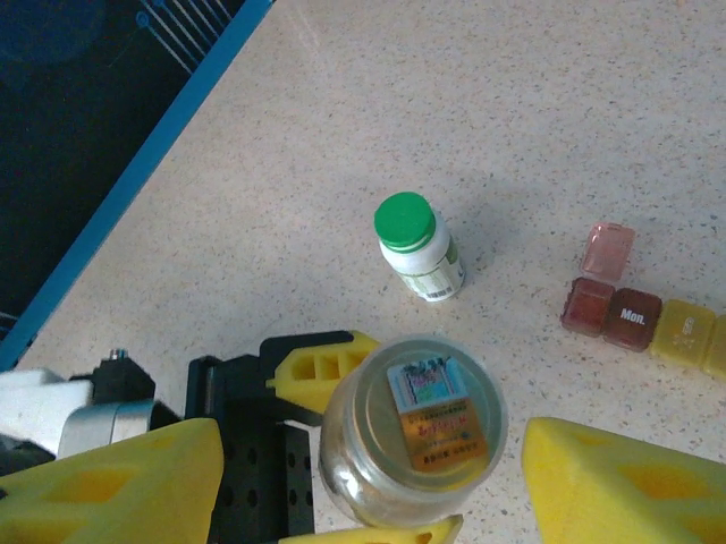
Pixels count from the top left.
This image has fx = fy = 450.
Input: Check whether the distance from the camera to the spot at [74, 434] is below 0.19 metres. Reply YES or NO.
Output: YES.
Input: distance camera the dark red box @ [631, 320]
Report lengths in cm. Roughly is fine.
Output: About 30 centimetres.
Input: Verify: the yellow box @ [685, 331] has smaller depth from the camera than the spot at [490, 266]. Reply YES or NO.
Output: YES.
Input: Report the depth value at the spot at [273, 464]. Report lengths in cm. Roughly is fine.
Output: About 19 centimetres.
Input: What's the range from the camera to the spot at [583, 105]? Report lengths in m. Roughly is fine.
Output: About 0.40 metres.
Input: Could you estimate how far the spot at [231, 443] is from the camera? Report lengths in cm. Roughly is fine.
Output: About 17 centimetres.
